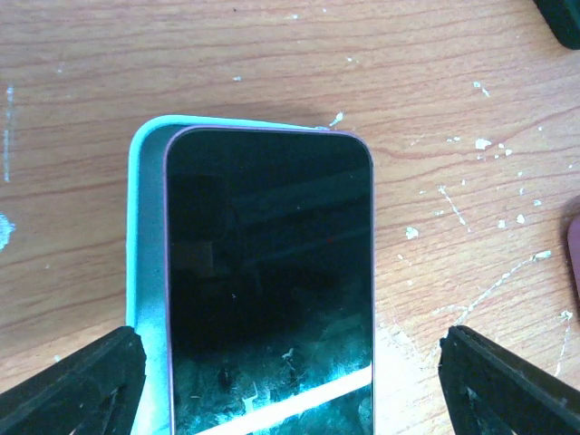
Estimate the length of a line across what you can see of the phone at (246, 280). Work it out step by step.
True size ~ 7.0 cm
Edge pixels: (167, 281), (372, 279)
Apparent size = sqrt((372 - 167)**2 + (281 - 279)**2) = 205 px
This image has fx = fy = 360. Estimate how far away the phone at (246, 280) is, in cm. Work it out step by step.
Distance from the camera = focal length * true size / apparent size = 360 * 7.0 / 205 = 12.3 cm
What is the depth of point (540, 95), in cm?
17.5
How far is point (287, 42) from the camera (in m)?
0.135
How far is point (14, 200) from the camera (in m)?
0.110
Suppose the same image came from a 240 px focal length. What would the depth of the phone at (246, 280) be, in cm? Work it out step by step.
Distance from the camera = focal length * true size / apparent size = 240 * 7.0 / 205 = 8.2 cm
